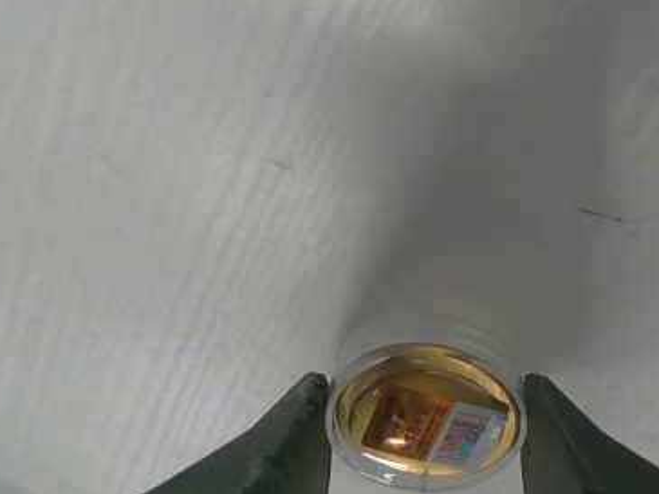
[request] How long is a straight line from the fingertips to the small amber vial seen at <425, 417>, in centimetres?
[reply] 1.5 cm
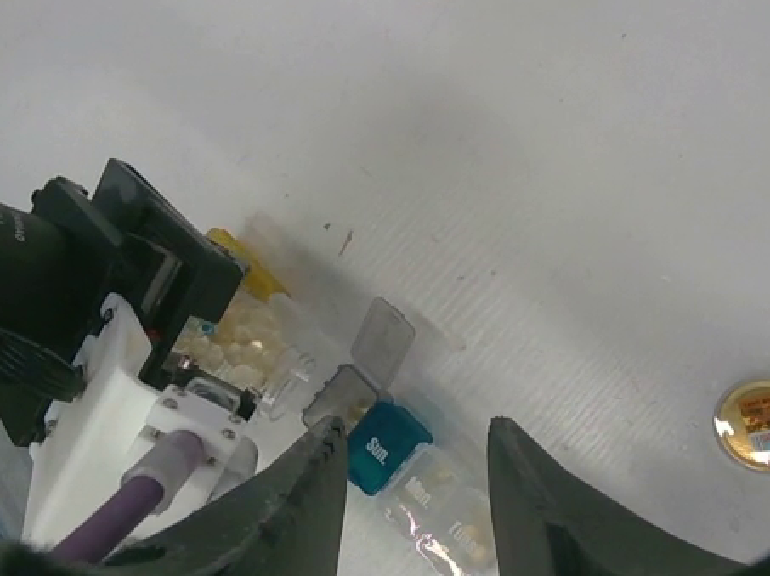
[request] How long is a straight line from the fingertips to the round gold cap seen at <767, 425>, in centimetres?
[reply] 17.6 cm
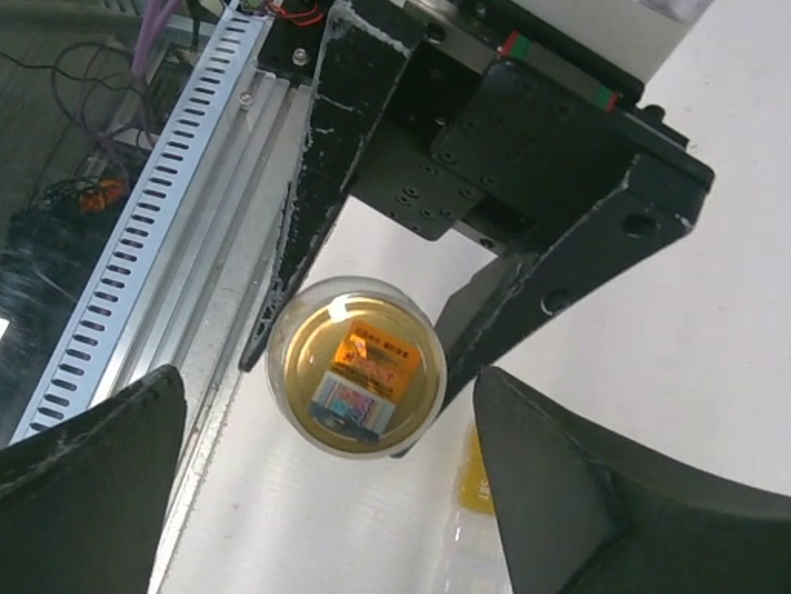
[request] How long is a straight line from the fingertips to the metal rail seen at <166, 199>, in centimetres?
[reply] 33.7 cm
